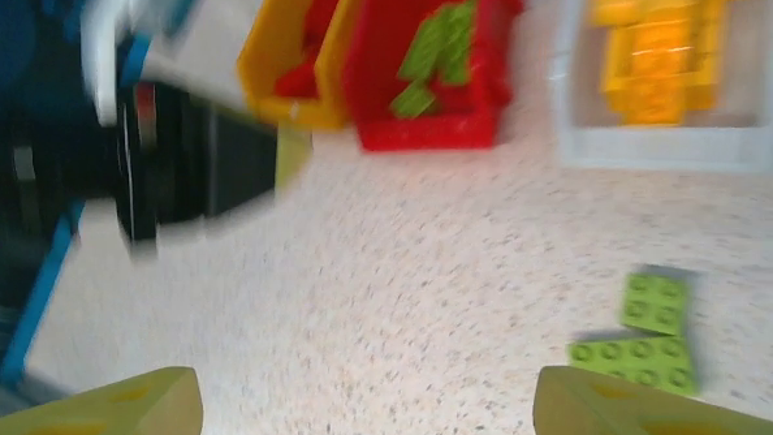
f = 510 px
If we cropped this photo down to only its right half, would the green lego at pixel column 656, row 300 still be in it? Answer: Yes
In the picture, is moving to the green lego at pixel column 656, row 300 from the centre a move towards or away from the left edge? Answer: Away from
